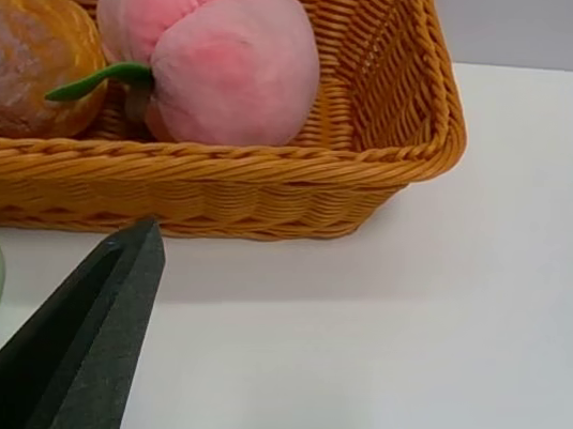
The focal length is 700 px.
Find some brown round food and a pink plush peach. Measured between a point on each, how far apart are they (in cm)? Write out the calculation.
Brown round food: pixel (23, 43), depth: about 32.2 cm
Pink plush peach: pixel (199, 21), depth: about 32.4 cm
Offset in the image plane: about 8.3 cm
Depth offset = 32.4 - 32.2 = 0.2 cm
Total distance = sqrt(offset in the image plane^2 + depth offset^2) = sqrt(8.3^2 + 0.2^2) = 8.3 cm
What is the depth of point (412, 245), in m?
0.401
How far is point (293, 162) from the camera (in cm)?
29.7
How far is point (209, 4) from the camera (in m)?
0.331
